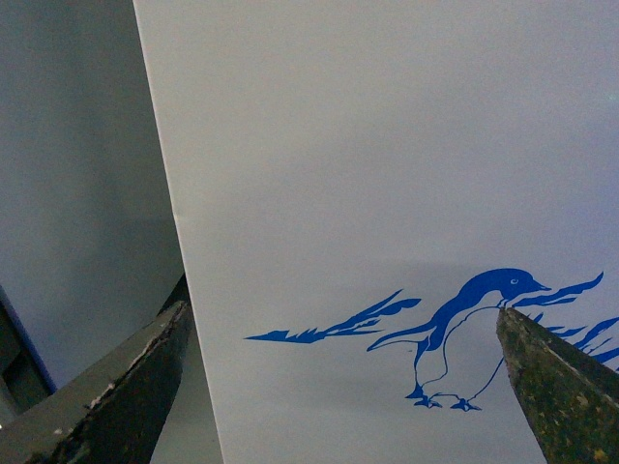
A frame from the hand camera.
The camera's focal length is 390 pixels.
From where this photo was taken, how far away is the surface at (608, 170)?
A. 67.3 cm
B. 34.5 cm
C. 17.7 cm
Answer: C. 17.7 cm
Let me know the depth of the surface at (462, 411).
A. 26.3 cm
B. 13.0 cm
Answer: A. 26.3 cm
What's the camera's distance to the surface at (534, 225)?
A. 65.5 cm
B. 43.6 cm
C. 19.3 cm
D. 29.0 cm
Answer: C. 19.3 cm
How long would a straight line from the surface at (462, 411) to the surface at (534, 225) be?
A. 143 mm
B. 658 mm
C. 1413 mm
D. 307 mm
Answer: A. 143 mm
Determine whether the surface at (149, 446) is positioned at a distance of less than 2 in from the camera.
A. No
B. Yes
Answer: A. No
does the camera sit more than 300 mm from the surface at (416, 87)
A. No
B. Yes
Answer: A. No
